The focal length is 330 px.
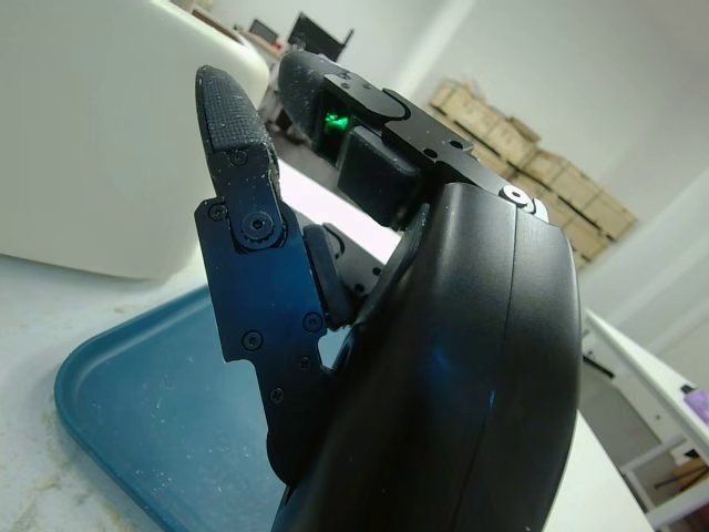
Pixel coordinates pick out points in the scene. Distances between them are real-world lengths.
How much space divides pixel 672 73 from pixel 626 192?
91.9 cm

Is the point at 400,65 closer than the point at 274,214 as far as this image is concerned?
No

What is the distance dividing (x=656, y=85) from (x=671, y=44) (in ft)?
0.95

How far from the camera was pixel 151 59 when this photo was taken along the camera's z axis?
16.8cm

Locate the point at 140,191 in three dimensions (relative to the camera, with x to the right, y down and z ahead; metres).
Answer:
(-0.126, -0.043, 0.207)

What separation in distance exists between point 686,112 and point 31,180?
12.442 ft

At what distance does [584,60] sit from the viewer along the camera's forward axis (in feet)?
8.32

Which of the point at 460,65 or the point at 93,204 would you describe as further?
the point at 460,65

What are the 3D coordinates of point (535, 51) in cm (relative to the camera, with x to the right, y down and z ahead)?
(151.4, -163.8, 258.6)

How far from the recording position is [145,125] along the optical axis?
0.19 metres

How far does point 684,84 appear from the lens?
241.0 centimetres

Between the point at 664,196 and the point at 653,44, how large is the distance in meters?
1.17

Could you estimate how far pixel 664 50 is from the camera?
2370mm

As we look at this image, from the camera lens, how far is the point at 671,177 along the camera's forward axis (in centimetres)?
262.6

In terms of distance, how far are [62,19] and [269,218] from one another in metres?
0.17

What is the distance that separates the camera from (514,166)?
2833mm

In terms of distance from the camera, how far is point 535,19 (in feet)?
8.22

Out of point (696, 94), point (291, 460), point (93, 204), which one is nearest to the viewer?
point (291, 460)

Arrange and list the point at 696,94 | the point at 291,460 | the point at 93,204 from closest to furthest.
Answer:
the point at 291,460 → the point at 93,204 → the point at 696,94

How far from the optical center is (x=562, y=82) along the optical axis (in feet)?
8.61

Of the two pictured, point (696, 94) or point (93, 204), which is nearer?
point (93, 204)

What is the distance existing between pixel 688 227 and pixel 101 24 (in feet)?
12.53

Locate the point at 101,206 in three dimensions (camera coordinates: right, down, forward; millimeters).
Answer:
(-149, -33, 204)
